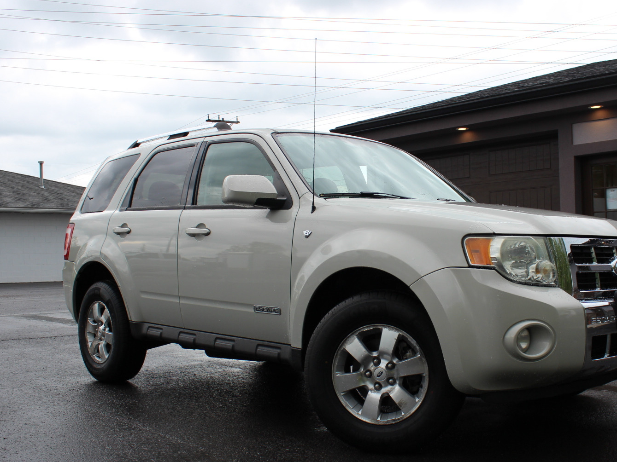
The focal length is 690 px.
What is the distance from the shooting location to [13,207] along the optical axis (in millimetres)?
27417

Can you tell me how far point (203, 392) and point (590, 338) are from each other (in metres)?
3.20

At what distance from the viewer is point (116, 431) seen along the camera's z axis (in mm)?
4304

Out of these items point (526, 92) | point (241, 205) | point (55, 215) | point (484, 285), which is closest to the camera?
point (484, 285)

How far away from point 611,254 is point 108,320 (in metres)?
3.90

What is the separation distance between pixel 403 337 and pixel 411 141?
10.1m

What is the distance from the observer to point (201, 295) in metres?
4.76

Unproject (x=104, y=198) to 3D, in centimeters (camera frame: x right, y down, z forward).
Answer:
(-175, -28, 609)

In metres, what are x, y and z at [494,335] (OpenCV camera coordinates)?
(0.90, 0.51, 3.24)

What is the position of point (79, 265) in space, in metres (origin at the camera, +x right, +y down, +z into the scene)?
(-1.95, 0.30, 6.02)

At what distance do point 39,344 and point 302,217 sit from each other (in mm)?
5513

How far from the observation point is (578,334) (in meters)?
3.28

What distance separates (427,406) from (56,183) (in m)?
32.2

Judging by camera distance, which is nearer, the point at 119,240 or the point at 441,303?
the point at 441,303

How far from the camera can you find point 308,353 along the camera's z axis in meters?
3.84

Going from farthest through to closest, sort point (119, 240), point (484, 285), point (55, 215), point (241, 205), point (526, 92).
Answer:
point (55, 215), point (526, 92), point (119, 240), point (241, 205), point (484, 285)

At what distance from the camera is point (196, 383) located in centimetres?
584

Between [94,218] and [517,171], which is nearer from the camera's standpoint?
[94,218]

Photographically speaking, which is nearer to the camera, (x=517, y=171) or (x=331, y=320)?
(x=331, y=320)

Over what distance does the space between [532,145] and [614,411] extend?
26.0 feet

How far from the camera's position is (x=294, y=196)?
4.34 m

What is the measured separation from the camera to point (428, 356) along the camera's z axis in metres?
3.45

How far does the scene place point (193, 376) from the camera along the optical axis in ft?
20.3
